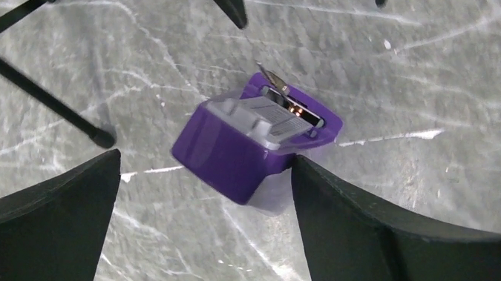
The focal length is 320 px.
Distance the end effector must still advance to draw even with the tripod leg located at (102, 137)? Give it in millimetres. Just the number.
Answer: 121
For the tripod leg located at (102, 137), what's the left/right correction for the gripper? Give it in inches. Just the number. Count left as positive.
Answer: +4.7
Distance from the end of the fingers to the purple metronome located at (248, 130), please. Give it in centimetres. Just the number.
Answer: 2.5
